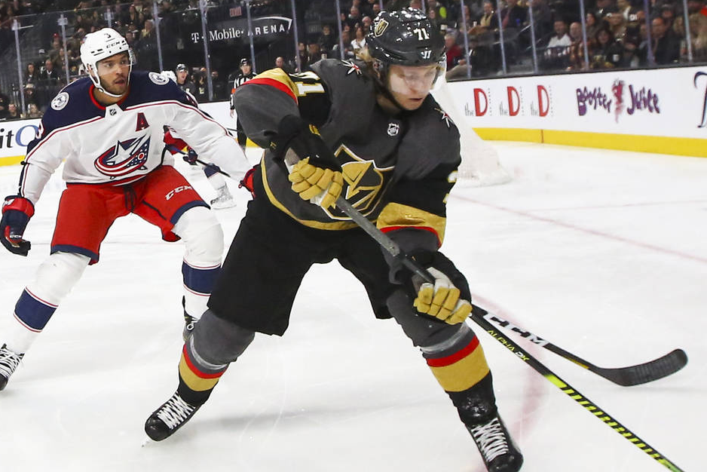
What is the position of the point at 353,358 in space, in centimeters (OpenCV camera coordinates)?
(0, 40, 315)

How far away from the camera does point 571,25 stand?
9.26m

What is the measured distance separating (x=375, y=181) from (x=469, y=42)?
9.08 meters

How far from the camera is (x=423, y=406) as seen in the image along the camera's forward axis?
8.77 feet

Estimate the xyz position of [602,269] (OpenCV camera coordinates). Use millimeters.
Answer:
(1074, 145, 4148)

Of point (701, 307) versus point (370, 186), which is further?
point (701, 307)

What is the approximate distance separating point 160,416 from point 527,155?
22.5 ft

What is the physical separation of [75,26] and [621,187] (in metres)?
9.08

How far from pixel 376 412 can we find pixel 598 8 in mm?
7117

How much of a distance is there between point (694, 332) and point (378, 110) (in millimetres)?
1609

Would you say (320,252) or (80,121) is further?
(80,121)

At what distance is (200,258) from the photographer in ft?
10.9

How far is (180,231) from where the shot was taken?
3.31 metres

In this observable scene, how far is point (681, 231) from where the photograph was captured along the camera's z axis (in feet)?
15.8

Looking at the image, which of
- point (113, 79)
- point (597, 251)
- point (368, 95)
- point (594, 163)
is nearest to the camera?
point (368, 95)

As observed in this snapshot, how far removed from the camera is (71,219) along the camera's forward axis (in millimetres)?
3122

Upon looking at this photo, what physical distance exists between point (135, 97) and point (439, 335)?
5.19 ft

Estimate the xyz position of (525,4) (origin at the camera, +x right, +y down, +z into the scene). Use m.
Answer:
(1.79, -2.41, 10.03)

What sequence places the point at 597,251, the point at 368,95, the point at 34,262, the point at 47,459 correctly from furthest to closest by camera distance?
the point at 34,262 > the point at 597,251 > the point at 47,459 > the point at 368,95

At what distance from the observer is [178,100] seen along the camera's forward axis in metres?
3.30

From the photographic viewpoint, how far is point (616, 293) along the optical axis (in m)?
3.73

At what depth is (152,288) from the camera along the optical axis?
4476 mm

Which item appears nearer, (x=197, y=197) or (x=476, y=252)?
(x=197, y=197)
